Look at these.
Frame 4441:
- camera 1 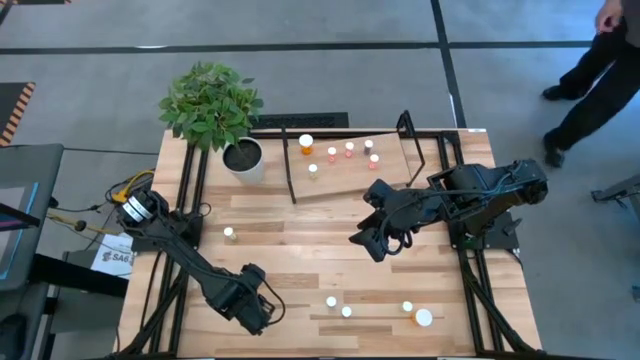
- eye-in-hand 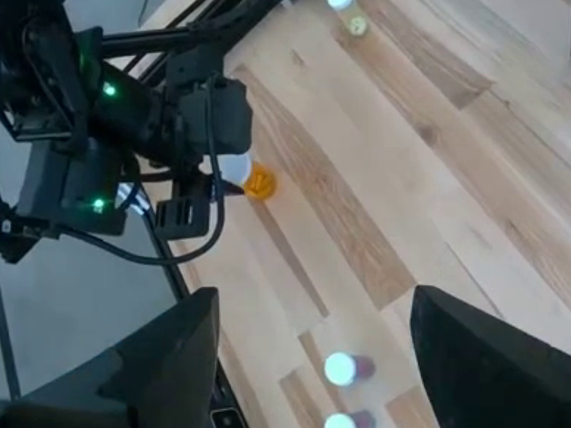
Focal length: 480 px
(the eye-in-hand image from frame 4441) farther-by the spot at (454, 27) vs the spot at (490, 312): 3.5 in
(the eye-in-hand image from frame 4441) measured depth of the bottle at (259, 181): 21.4 in
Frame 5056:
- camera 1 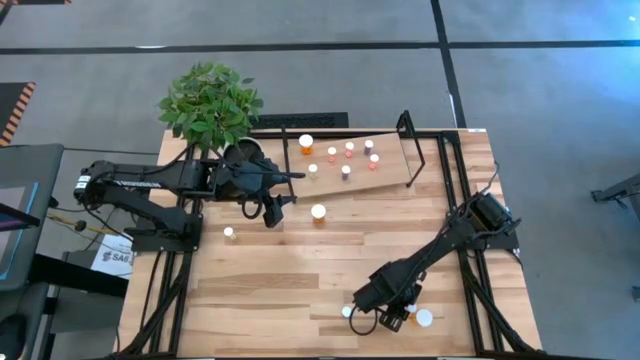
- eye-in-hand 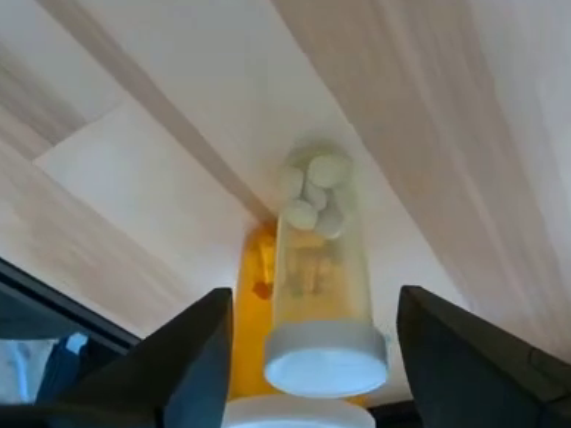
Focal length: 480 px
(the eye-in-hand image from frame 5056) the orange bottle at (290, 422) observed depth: 4.4 in
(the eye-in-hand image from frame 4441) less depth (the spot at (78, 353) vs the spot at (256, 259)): the spot at (256, 259)
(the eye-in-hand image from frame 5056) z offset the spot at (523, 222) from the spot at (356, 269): 1.5 in
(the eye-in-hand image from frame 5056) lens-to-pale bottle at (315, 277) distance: 4.5 in
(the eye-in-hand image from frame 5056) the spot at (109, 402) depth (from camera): 2.3 in
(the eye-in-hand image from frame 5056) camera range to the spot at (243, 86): 4.7 in
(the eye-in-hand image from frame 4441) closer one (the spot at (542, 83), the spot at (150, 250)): the spot at (542, 83)
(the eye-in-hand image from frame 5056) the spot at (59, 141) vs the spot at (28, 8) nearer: the spot at (28, 8)
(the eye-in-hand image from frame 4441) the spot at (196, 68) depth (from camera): 17.4 in
